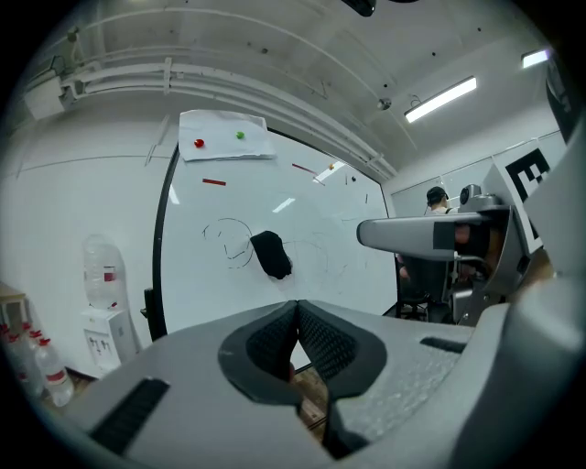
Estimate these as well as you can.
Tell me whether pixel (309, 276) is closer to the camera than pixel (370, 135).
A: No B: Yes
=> B
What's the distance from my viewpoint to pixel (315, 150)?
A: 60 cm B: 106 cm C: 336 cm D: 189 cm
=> A
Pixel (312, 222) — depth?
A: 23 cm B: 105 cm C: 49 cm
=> C
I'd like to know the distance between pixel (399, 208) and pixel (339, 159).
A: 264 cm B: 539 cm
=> A
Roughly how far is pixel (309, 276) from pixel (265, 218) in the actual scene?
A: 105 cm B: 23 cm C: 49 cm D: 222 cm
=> B
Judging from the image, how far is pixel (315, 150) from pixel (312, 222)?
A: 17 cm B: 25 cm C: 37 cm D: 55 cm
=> C
